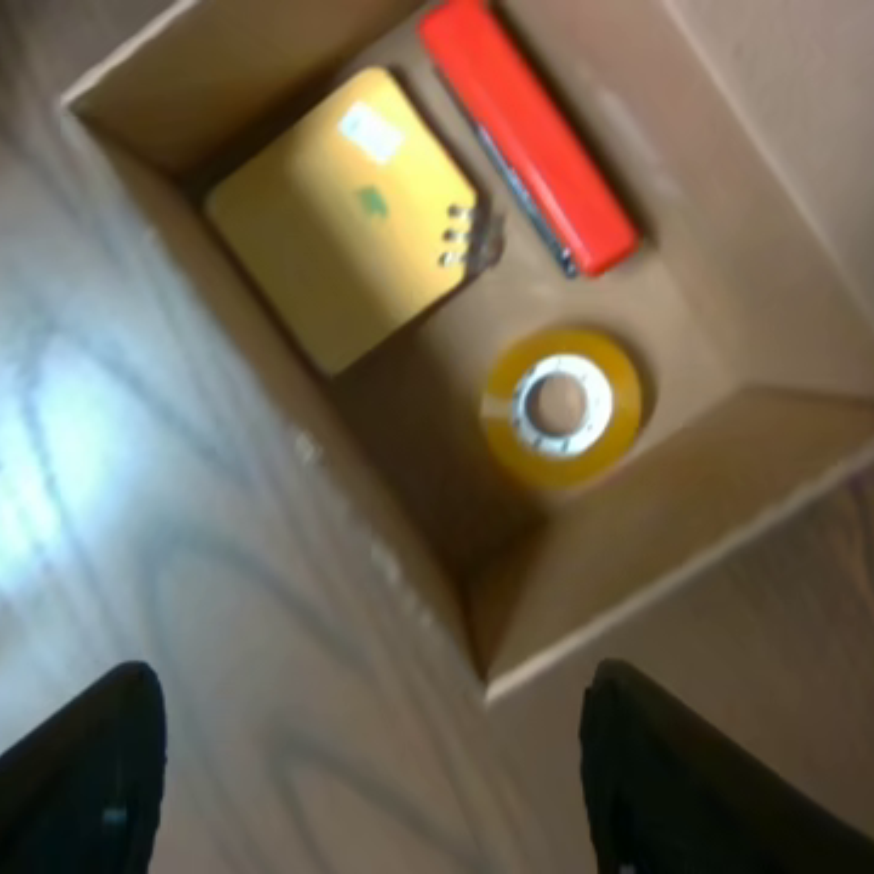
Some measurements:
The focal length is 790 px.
> To wedge a folded napkin into the gap between the notepad and the red bar, which side of the red bar should it go against, from the camera's view: right or left?
Left
> Of the tape roll and the notepad, how many sit further left in the photo than the notepad: none or one?
None
> Coming at the tape roll from the side nearest the gripper: is that from the left or right in the image?
Left
